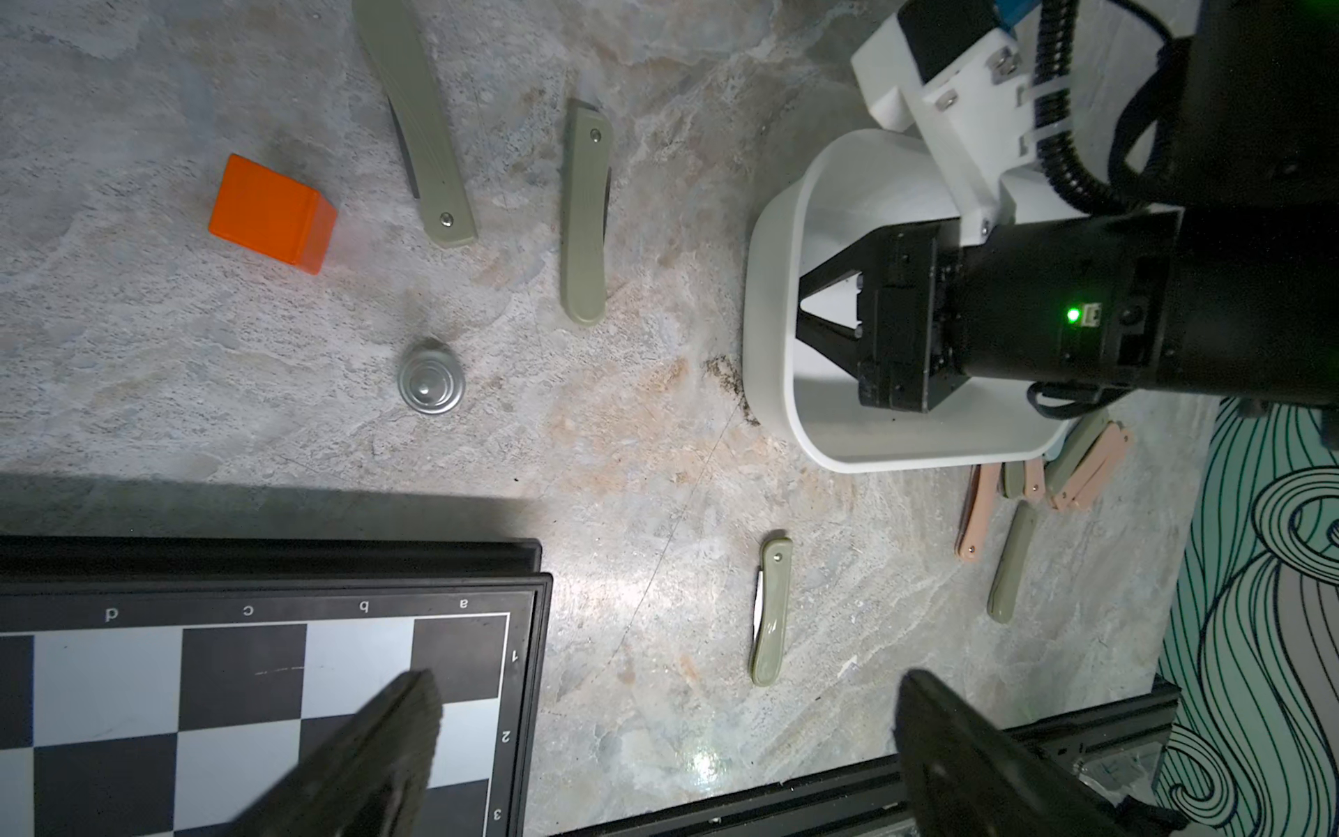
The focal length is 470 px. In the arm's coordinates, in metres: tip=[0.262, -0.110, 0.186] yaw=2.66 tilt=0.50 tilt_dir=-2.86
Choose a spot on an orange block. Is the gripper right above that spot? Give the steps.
Orange block: pixel (272, 213)
Spot straight below the gripper: (543, 484)
Gap right in the picture ≈ -0.101 m
Gap up in the picture ≈ 0.115 m
Picture right, in the arm's axes = (cos(yaw), sin(yaw)) = (cos(2.66), sin(2.66)) = (-0.886, 0.463)
Picture up, in the arm's axes = (-sin(yaw), cos(yaw)) = (-0.463, -0.886)
Move = gap right · picture right + gap up · picture up = -0.101 · (-0.886, 0.463) + 0.115 · (-0.463, -0.886) = (0.036, -0.149) m
Target = tip + move = (0.262, -0.110) + (0.036, -0.149) = (0.298, -0.259) m
Distance to move = √(0.036² + (-0.149)²) = 0.153 m
Lined up (within 0.02 m)? 0.153 ≥ 0.02, so no
